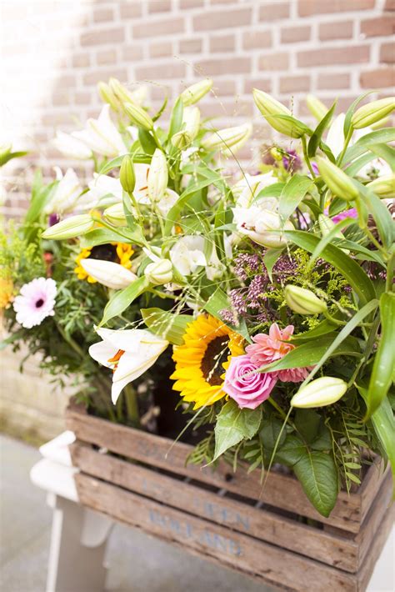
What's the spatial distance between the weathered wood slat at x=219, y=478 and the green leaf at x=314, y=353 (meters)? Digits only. 0.399
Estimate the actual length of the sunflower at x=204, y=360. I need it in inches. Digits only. 5.4
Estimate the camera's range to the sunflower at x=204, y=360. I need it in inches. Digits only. 49.9
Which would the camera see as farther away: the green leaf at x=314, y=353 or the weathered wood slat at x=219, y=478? weathered wood slat
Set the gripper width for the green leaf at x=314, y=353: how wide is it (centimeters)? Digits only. 3.1
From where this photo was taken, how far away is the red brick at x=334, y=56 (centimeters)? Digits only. 227.2
